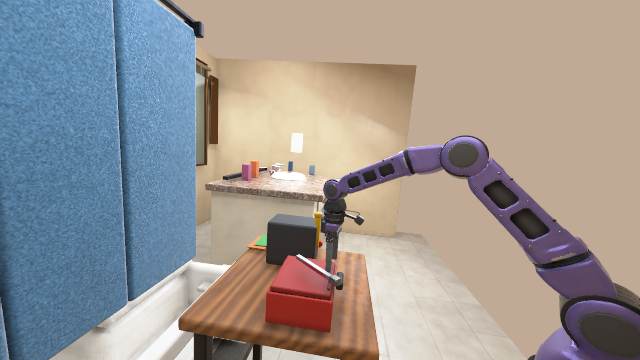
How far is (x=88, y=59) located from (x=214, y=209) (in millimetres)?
1593

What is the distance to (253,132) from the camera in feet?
11.73

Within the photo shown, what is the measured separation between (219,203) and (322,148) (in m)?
1.78

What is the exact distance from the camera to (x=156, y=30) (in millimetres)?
1060

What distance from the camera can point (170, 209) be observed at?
49.19 inches

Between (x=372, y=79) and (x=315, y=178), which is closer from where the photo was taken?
(x=315, y=178)

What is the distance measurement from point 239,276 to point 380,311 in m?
1.47

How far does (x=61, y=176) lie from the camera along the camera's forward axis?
29.81 inches

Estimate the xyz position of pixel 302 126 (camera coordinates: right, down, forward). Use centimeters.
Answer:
(-26.9, -82.1, 346.7)

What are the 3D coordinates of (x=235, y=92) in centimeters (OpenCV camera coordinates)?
(-131.8, -136.5, 352.5)

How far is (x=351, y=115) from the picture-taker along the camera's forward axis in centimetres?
335.5

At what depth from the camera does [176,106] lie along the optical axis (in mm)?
1224

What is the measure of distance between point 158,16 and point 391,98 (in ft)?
9.38

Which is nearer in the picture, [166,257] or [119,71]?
[119,71]

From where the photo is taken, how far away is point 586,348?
0.38m

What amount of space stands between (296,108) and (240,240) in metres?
2.12

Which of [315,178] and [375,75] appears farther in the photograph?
[375,75]

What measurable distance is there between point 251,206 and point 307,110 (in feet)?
6.17

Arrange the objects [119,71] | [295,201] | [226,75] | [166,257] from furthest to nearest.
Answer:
[226,75] → [295,201] → [166,257] → [119,71]

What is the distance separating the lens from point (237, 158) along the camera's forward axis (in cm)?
366.6

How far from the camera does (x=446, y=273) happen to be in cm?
258.5

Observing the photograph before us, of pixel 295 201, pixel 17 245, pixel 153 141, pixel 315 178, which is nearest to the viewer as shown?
pixel 17 245

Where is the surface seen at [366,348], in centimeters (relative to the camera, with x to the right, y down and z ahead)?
(12.8, 46.5, 62.4)
